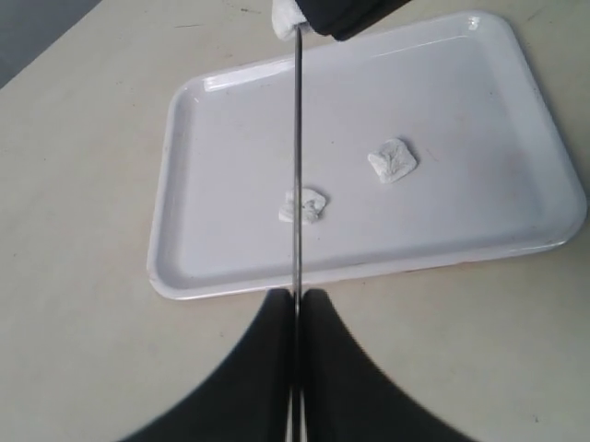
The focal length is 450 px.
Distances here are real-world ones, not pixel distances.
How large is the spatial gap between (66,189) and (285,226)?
0.190 m

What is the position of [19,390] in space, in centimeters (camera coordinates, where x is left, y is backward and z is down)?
(16.9, -28.2, 11.7)

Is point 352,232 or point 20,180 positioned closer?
point 352,232

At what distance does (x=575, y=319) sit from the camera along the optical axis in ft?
0.740

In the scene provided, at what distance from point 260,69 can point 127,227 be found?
0.521 ft

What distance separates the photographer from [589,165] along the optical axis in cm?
26.2

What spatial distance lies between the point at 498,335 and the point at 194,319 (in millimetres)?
170

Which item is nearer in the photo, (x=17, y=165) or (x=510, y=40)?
(x=510, y=40)

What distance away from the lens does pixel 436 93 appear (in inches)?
12.32

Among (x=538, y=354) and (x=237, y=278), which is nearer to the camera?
(x=538, y=354)

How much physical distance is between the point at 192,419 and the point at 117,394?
0.238 m

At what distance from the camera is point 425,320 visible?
0.243 meters

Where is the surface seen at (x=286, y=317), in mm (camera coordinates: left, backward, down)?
(2, -98, 25)

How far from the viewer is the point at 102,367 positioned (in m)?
0.277

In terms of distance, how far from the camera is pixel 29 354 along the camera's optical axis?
11.60 inches

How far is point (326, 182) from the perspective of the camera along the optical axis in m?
0.300

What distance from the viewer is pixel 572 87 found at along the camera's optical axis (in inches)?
11.46

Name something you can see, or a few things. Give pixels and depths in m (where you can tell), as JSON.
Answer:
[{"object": "tray", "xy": [230, 129], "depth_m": 0.346}, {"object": "skewer", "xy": [297, 166]}]
